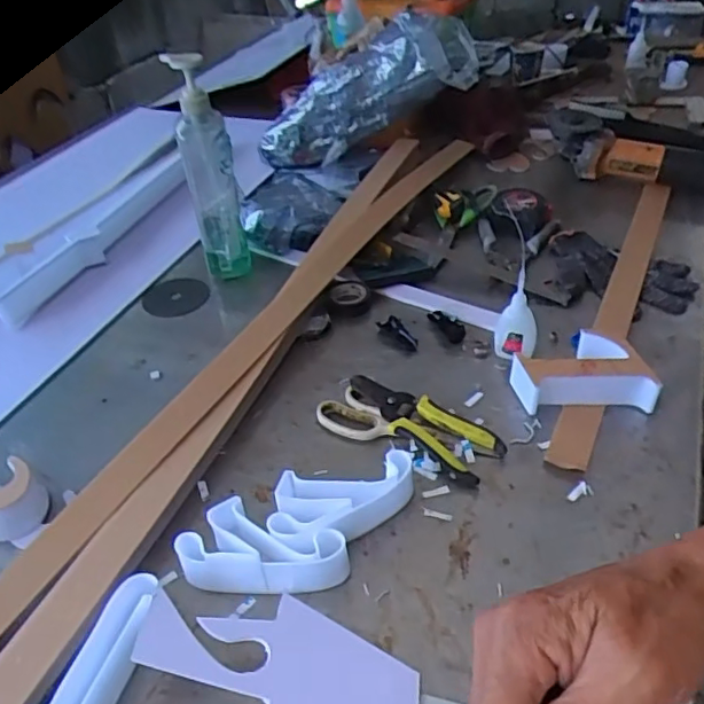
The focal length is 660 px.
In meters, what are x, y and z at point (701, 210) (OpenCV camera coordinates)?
(0.557, -0.226, 1.047)

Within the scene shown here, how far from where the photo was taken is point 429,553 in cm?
56.0

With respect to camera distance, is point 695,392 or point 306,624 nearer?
point 306,624

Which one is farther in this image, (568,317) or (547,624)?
(568,317)

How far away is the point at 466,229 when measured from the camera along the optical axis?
0.976 metres

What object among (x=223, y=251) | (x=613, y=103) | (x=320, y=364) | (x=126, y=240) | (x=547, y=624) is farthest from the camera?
(x=613, y=103)

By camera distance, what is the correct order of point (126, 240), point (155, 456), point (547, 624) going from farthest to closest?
point (126, 240) → point (155, 456) → point (547, 624)

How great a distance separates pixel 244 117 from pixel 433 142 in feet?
1.397

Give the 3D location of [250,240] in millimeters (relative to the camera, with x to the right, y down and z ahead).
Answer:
(-148, -163, 956)

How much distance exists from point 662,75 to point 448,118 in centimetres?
56.1

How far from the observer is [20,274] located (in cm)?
87.8

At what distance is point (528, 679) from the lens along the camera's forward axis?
22.8cm

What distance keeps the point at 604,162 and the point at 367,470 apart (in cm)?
70.5

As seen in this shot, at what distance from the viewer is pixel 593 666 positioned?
0.731 feet

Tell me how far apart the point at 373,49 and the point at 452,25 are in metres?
0.156

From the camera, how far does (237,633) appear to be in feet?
1.592

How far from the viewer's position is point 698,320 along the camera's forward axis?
78.7 centimetres

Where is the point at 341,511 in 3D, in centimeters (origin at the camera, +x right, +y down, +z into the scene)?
(-0.9, 13.3, 54.6)

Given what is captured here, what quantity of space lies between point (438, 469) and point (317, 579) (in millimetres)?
163

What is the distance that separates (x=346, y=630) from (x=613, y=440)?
33.0cm

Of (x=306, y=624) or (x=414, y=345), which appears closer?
(x=306, y=624)

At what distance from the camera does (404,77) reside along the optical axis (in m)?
1.029

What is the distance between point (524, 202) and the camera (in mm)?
970
